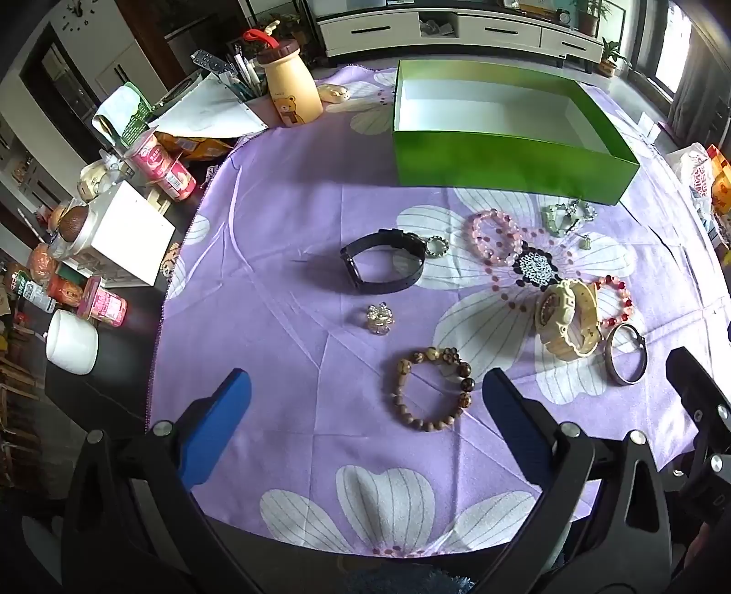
depth to the point at (x=326, y=270)	10 in
the point at (x=527, y=149) range from camera	8 in
depth of the point at (x=478, y=72)	11 in
distance to the point at (x=362, y=101) minus distance to the point at (x=542, y=389)	8 in
range the point at (x=542, y=389) to the point at (x=326, y=270)	9 in
the point at (x=434, y=417) depth value	8 in
3D distance between the point at (x=423, y=454) and the point at (x=527, y=149)	11 in
the point at (x=362, y=101) ↔ the point at (x=478, y=72) distance	8 in
